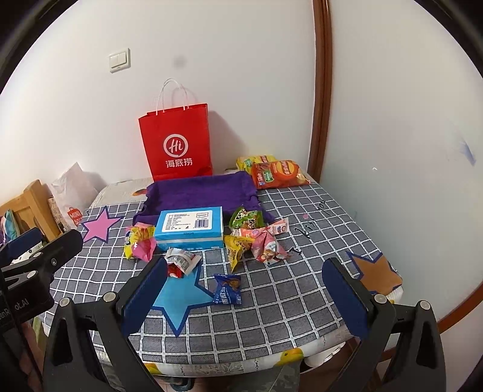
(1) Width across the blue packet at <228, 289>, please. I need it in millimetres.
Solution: 45 millimetres
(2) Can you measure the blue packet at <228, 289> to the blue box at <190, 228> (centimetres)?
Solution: 15.7 centimetres
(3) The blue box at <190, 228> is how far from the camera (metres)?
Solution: 0.388 metres
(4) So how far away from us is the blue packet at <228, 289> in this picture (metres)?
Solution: 0.309 metres
